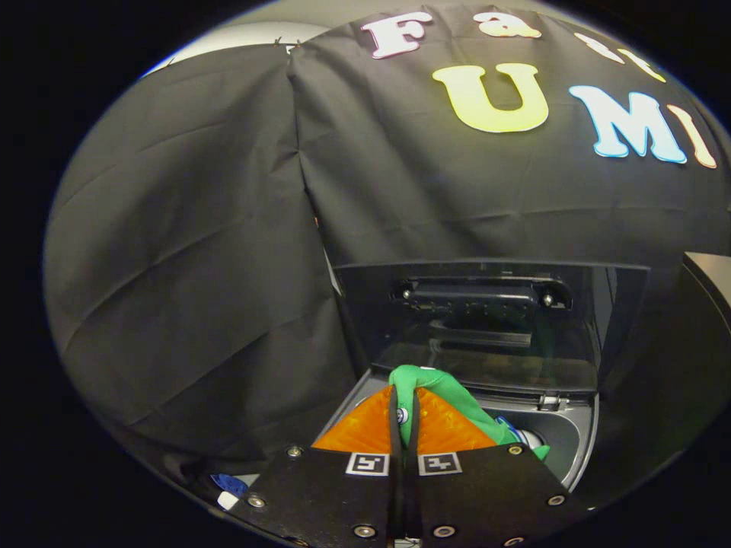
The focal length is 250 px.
Can you tell if the point at (x=256, y=387) is closer to the camera than the point at (x=570, y=131)?
no

Please tell me the depth of the point at (x=509, y=399) as seen from the camera. Measure in cm. Reply in plain English.
26.5cm or so.

Say the depth of the point at (x=428, y=349). Measure in cm. Reply in plain English.
The point at (x=428, y=349) sits about 32.2cm away.

Estimate how far from the lens the point at (x=533, y=157) is. Measure in cm. Reply in plain English.
48.8cm from the camera.

